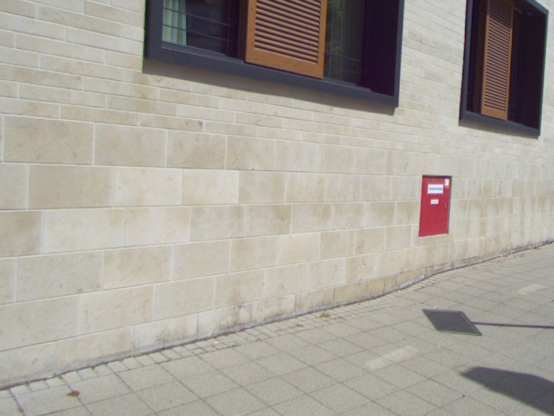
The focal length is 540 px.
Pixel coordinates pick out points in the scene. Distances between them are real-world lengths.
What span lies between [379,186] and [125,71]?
119 inches

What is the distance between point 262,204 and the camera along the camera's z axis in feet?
15.1

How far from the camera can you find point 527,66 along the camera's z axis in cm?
893

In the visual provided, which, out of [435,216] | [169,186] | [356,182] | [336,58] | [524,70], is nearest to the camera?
[169,186]

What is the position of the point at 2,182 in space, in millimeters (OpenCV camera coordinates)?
(-1585, -149, 3212)

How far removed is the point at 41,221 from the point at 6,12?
1.20m

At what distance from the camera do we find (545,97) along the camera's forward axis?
8943mm

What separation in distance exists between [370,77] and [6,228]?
4.04 m

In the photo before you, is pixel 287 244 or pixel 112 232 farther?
pixel 287 244

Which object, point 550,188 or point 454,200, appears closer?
point 454,200

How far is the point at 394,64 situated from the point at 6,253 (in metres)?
4.10

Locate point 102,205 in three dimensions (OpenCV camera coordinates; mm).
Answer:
(-1156, -23, 3654)

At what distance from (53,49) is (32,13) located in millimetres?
221

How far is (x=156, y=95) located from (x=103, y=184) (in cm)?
71

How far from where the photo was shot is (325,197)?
5.12 m

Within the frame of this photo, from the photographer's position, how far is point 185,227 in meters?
4.10

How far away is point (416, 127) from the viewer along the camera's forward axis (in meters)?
6.07

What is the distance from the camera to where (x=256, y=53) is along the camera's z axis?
4579 millimetres

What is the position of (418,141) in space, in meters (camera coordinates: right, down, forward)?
(1.65, -0.74, 6.13)

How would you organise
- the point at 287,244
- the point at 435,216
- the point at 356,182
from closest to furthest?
the point at 287,244 < the point at 356,182 < the point at 435,216

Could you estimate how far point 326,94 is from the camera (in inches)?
196

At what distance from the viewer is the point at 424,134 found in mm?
6195

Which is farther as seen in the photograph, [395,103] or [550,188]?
[550,188]
